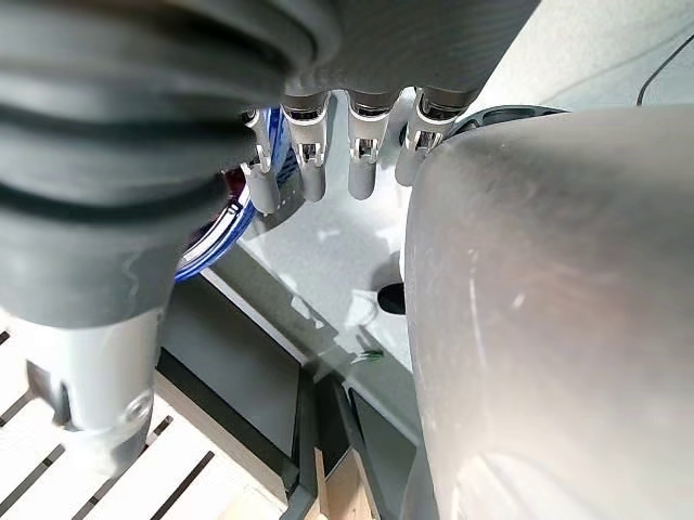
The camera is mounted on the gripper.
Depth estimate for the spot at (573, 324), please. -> 7.7 cm.
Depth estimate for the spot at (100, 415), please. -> 7.8 cm.
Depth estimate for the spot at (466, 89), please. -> 9.1 cm.
